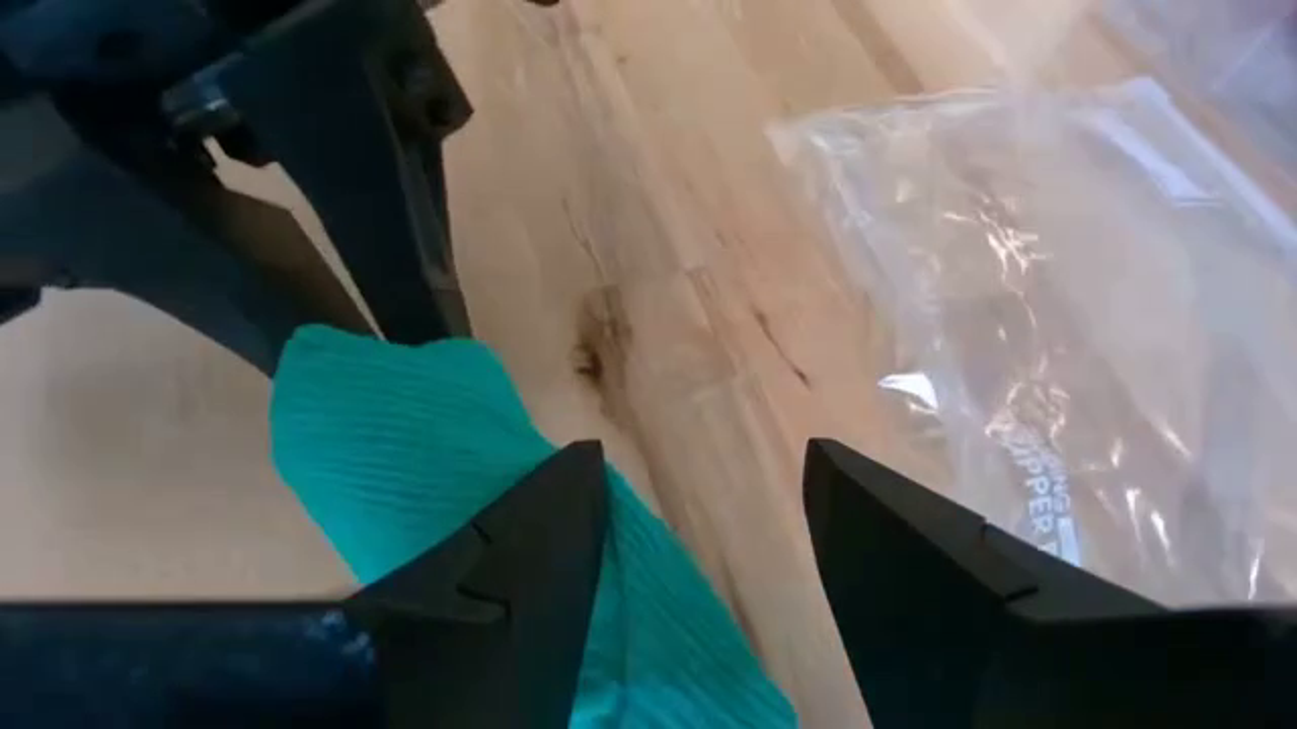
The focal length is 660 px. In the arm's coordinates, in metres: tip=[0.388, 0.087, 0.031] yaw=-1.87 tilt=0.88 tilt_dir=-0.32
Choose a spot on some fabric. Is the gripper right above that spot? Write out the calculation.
Fabric: at (402, 432)
Where the gripper would land: (690, 533)
Error right in the picture ≈ -0.049 m
Error up in the picture ≈ 0.003 m
Picture right, in the arm's axes = (cos(yaw), sin(yaw)) = (cos(-1.87), sin(-1.87)) = (-0.295, -0.956)
Picture up, in the arm's axes = (-sin(yaw), cos(yaw)) = (0.956, -0.295)
Move = error right × picture right + error up × picture up = -0.049 × (-0.295, -0.956) + 0.003 × (0.956, -0.295) = (0.017, 0.046) m
Goal = tip + move = (0.388, 0.087) + (0.017, 0.046) = (0.405, 0.133) m
Distance to move = √(0.017² + 0.046²) = 0.049 m
Lined up (within 0.02 m)? 0.049 ≥ 0.02, so no
